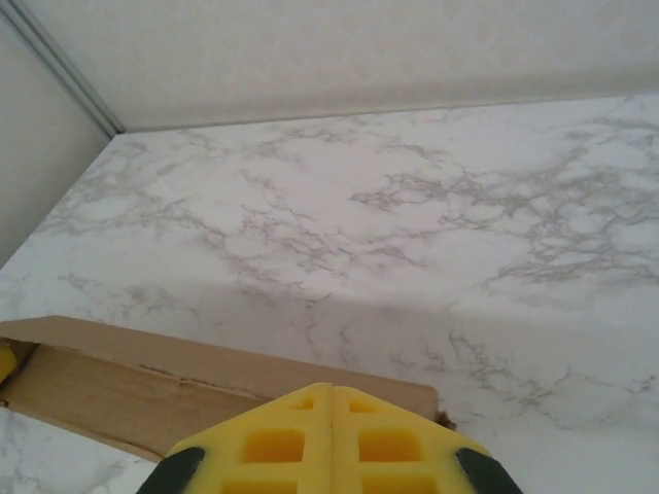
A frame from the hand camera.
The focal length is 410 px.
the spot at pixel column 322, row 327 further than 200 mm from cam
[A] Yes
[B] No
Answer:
A
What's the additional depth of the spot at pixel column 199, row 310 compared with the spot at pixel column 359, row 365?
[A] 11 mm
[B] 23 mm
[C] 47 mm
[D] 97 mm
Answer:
D
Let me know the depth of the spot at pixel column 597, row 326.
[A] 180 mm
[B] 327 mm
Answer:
B
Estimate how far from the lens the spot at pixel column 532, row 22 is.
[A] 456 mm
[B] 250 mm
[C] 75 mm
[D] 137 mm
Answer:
A
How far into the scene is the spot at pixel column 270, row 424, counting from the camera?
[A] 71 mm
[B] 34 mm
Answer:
A
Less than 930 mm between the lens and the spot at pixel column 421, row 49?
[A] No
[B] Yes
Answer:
B
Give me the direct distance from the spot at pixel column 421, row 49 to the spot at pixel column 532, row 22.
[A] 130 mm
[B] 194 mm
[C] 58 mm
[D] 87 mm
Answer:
A
